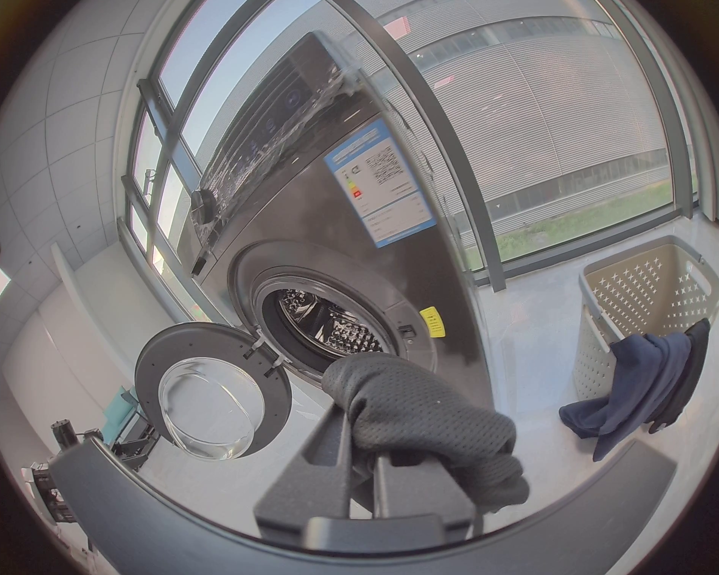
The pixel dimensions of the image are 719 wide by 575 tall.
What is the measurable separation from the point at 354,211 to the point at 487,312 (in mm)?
842

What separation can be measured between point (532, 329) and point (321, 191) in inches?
32.40

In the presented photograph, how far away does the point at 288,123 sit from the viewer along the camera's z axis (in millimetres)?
149

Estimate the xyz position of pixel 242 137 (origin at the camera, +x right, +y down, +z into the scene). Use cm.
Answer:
(-13.9, -17.8, 17.5)

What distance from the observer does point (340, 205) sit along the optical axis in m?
0.198

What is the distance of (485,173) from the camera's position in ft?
2.319

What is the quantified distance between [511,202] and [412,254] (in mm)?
912

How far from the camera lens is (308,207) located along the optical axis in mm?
210

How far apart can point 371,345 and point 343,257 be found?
1.245ft

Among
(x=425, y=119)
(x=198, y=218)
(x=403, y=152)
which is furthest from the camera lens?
(x=425, y=119)

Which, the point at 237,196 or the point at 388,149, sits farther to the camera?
the point at 237,196

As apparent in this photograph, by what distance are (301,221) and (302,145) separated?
0.088 metres

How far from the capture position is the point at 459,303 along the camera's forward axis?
0.715ft

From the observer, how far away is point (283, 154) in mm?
177

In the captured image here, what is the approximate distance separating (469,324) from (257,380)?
1.693 ft

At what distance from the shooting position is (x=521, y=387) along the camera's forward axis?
1.493 feet

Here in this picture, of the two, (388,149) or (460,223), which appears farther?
(460,223)

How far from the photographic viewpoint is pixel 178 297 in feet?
8.432

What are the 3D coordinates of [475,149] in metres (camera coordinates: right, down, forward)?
(0.502, -0.599, 0.663)

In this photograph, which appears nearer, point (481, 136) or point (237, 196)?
point (237, 196)

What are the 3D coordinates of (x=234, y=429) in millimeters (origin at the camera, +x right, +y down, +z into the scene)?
(-325, 372, 385)

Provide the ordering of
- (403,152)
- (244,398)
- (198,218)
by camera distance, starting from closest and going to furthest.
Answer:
1. (403,152)
2. (198,218)
3. (244,398)

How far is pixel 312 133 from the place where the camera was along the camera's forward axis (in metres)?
0.157
